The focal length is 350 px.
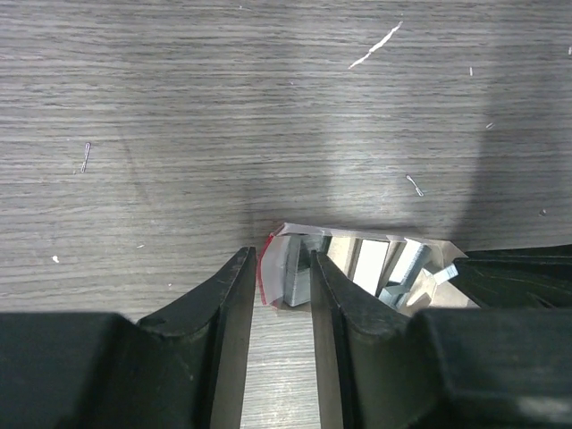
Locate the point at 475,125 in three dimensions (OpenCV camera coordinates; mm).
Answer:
(81, -39, 150)

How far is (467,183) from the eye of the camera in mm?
158

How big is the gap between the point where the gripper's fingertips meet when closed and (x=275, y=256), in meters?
0.009

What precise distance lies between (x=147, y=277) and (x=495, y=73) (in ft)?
0.568

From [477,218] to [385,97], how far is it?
0.073 metres

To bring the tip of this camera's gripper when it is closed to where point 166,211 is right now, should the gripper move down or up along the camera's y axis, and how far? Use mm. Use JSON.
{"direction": "up", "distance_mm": 19}

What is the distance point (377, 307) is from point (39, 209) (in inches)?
5.45

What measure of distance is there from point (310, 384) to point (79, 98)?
171 millimetres

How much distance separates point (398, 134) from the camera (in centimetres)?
14.8

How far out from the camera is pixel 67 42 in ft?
0.410

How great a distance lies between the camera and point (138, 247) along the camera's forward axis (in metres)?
0.152

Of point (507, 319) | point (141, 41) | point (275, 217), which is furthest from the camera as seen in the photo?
point (275, 217)

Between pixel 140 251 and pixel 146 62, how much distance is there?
3.04 inches

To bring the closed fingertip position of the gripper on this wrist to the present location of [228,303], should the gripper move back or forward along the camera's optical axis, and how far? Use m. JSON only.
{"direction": "back", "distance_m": 0.059}

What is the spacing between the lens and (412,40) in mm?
137

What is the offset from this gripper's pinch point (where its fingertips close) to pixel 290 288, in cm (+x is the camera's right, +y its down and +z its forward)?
(0.4, 1.7, 1.6)

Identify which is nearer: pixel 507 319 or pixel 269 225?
pixel 507 319

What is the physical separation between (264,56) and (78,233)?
0.347 ft

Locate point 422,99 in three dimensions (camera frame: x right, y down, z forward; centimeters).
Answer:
(5.6, -4.8, 14.4)

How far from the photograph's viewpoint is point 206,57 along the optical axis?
0.131 m

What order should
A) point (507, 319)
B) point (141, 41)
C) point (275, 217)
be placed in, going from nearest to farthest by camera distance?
point (507, 319) < point (141, 41) < point (275, 217)

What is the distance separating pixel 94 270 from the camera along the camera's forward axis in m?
0.153

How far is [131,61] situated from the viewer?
0.129 metres

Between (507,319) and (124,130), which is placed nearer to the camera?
(507,319)

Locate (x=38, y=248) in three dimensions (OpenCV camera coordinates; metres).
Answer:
(-0.105, 0.014, 0.148)

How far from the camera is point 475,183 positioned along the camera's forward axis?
6.24 inches
